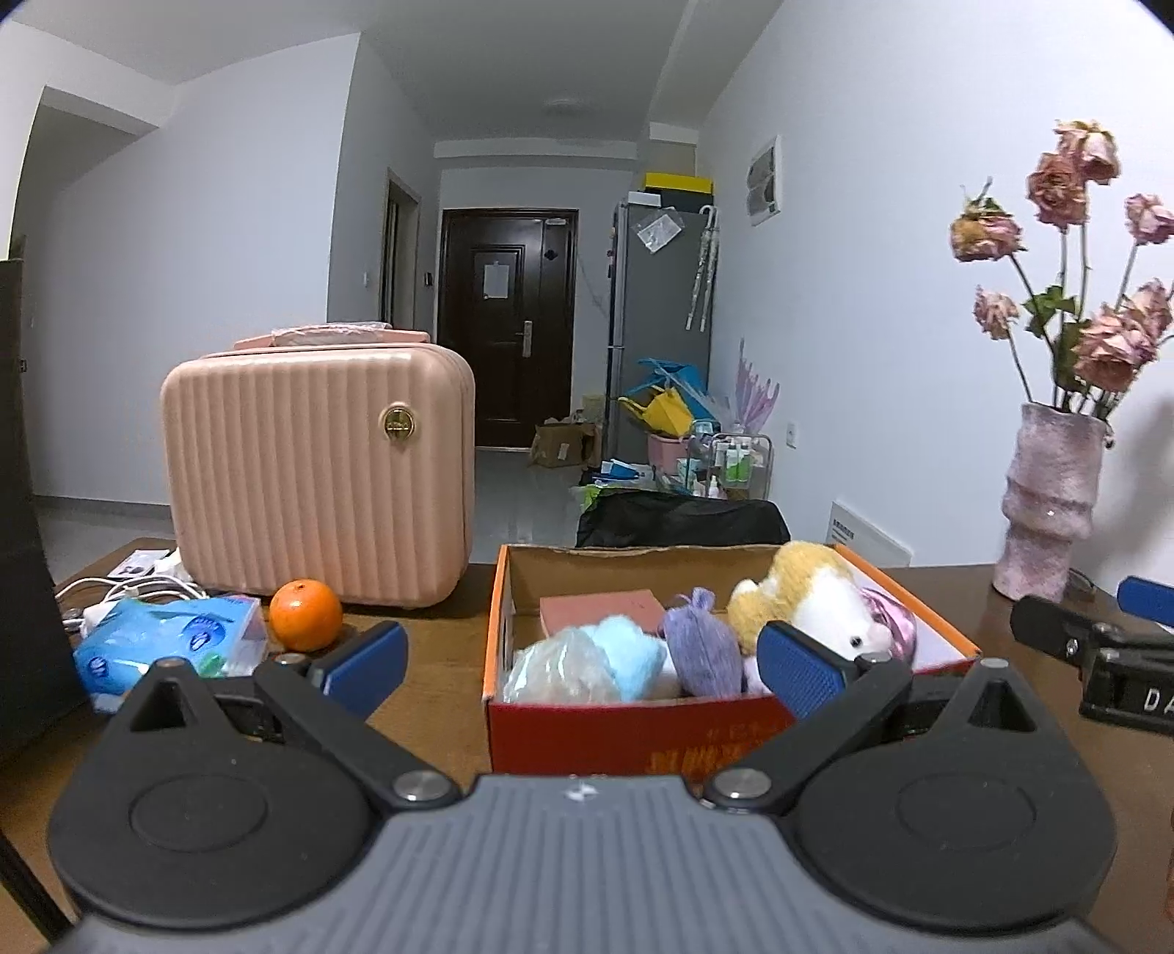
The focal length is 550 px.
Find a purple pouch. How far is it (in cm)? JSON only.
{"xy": [701, 646], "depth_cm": 31.9}
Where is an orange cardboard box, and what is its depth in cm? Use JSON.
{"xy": [632, 723], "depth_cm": 26.4}
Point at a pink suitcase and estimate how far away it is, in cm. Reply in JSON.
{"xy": [320, 470], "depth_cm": 42.1}
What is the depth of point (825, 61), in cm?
126.2
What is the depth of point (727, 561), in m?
0.489
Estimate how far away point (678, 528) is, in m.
1.246
